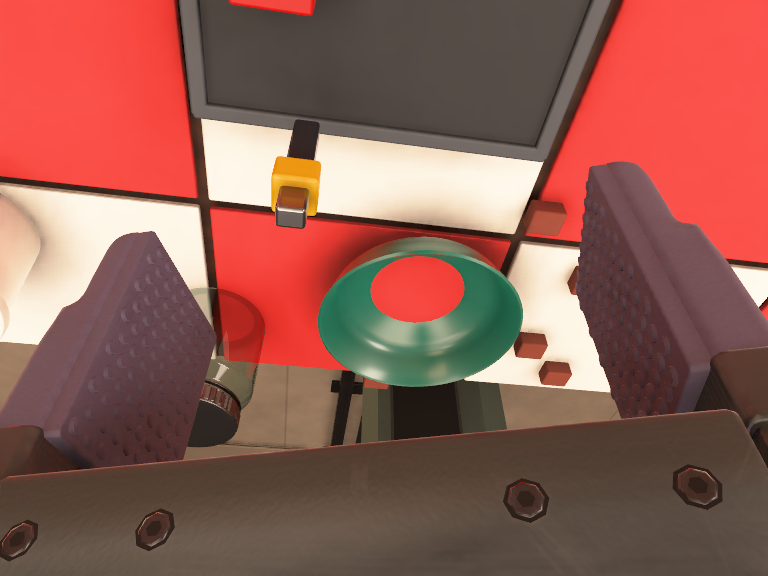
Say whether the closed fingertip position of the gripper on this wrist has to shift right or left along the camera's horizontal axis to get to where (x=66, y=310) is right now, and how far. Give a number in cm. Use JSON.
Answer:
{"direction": "left", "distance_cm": 6.1}

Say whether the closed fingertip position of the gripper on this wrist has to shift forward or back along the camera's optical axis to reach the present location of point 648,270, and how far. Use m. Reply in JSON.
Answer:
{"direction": "back", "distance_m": 0.042}

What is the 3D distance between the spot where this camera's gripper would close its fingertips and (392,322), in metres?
0.38

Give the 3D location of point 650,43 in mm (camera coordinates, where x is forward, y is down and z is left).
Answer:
(336, -150, -163)

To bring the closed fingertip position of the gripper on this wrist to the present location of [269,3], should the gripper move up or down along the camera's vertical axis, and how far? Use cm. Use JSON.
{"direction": "up", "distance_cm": 12.8}

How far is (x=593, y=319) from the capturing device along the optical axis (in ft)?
0.40

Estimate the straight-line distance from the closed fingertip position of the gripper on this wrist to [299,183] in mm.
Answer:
136

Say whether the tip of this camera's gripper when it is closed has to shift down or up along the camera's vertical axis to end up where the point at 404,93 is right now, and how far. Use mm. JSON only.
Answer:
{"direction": "up", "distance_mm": 108}

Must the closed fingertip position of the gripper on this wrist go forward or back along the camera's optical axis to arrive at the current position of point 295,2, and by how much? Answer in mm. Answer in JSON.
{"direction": "forward", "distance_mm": 127}

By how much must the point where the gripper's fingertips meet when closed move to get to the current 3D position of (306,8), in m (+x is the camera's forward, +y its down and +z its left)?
(0.129, -0.127, 0.035)

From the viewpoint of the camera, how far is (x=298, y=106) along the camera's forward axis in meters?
0.33

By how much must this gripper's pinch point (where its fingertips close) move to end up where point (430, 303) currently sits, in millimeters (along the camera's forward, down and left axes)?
(367, 20, -44)

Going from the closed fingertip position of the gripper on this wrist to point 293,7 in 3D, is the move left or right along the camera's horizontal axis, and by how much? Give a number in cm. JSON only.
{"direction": "left", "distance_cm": 4.1}

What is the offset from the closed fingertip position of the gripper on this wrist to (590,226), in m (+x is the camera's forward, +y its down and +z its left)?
(-0.017, -0.007, -0.045)

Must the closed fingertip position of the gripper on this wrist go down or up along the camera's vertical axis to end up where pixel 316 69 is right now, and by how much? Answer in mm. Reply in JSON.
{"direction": "up", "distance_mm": 118}

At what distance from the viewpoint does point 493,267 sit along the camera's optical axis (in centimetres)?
41.2

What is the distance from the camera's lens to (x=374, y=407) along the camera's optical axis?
3.694 ft

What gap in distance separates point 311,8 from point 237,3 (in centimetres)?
3.5
